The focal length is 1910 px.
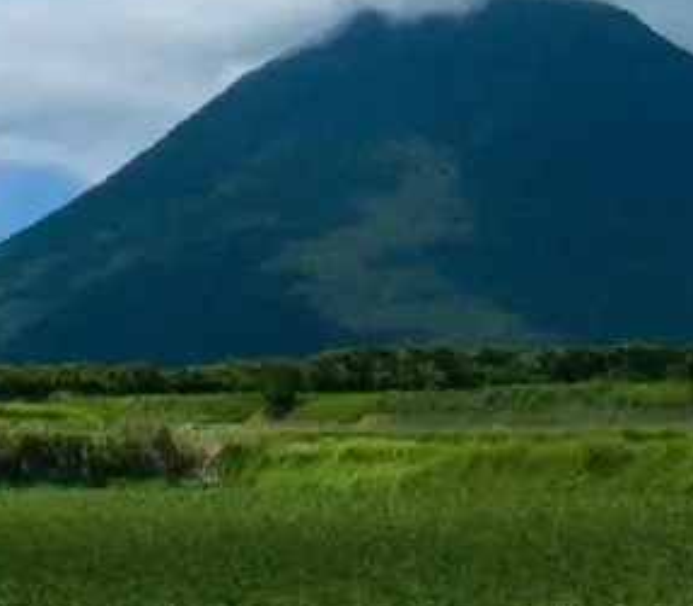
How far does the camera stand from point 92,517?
46107 mm

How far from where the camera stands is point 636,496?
51417mm

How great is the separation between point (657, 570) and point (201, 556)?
867 cm

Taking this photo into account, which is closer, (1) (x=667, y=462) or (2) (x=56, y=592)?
(2) (x=56, y=592)

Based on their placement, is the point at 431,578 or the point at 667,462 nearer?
the point at 431,578

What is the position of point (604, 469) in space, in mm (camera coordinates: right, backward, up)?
(7820, -57933, -5046)

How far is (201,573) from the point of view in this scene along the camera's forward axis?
31.6 meters

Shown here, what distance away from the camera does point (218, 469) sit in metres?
74.5

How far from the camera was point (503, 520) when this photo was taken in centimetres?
4166

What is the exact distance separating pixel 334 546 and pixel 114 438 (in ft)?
130

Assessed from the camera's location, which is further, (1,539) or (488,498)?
(488,498)

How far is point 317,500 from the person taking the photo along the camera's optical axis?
54395 millimetres

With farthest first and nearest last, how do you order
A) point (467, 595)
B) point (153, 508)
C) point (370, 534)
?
point (153, 508) → point (370, 534) → point (467, 595)

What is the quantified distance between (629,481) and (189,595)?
30.1 metres

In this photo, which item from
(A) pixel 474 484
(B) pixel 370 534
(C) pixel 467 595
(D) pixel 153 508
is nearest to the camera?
(C) pixel 467 595

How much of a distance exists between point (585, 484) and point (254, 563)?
25.7 m

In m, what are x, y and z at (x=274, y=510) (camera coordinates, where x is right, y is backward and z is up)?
(-1.81, -48.92, -5.22)

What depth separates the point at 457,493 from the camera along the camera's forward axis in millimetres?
56482

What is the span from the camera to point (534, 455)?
59.9m

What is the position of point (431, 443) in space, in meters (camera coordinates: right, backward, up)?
(2.90, -65.65, -4.77)

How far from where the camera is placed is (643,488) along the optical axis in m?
55.8

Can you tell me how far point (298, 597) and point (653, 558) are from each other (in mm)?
7267

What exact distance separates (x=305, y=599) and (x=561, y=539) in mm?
10024
